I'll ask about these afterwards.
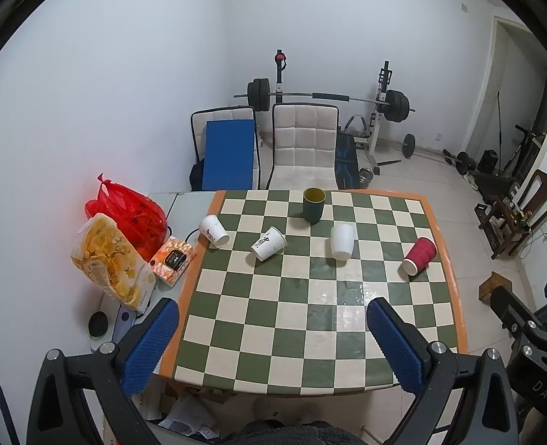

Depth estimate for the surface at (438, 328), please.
Roughly 0.472 meters
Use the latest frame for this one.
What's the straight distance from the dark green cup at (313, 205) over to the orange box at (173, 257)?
Roughly 0.443 meters
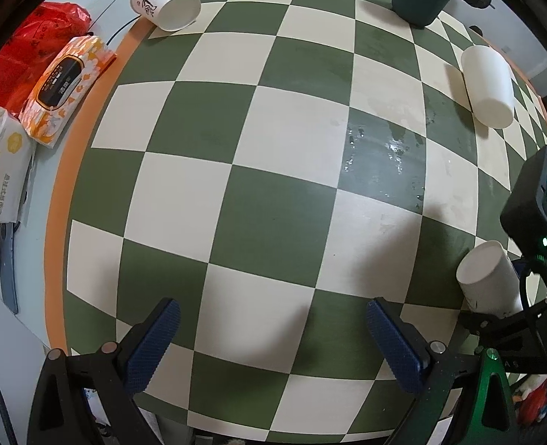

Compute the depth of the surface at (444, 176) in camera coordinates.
Roughly 0.187 meters
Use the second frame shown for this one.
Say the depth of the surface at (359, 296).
Roughly 0.185 meters
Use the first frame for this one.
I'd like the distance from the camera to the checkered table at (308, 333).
Roughly 0.511 meters
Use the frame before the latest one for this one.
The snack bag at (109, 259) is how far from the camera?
Roughly 0.435 meters
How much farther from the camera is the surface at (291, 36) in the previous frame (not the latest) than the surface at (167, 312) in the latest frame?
1.444 meters
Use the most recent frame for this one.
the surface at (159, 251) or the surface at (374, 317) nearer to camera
The surface at (374, 317)
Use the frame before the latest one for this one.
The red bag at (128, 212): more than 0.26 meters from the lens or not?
Yes
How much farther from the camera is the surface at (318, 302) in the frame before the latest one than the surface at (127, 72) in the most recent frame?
0.350 meters
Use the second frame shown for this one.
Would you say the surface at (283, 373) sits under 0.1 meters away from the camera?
No
